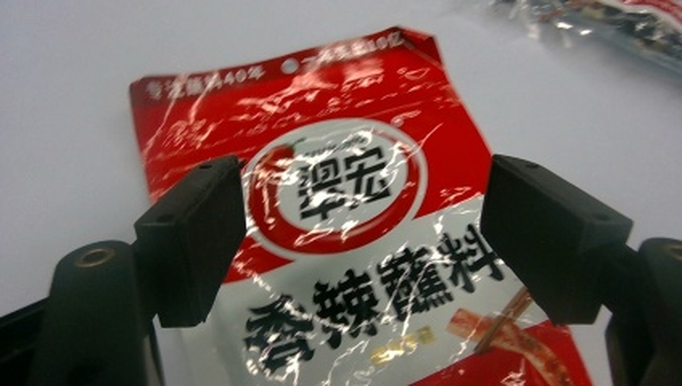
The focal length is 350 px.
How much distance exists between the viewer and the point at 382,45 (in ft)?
0.597

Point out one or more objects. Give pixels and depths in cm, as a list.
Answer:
- red sachet (338, 242): 14.6 cm

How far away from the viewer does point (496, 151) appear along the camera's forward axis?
178 mm

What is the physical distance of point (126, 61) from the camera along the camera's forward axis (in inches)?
6.93

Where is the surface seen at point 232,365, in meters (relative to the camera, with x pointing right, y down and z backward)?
(-0.040, 0.063, -0.127)

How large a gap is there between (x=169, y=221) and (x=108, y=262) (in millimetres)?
13

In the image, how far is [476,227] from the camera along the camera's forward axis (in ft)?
0.512

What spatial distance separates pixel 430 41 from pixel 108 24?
169 millimetres

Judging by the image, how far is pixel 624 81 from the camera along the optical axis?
20.5 cm

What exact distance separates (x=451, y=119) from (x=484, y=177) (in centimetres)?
3.4

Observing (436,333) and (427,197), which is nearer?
(436,333)

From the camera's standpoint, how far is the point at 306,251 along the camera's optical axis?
0.144 meters

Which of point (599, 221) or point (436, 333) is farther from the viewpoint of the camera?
point (436, 333)

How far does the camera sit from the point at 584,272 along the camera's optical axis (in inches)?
2.95

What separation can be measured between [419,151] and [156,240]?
0.123 metres

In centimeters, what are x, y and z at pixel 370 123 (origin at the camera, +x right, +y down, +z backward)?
(1.4, -3.4, -16.8)

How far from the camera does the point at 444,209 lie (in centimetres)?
15.7

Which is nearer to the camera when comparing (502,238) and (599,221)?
(599,221)
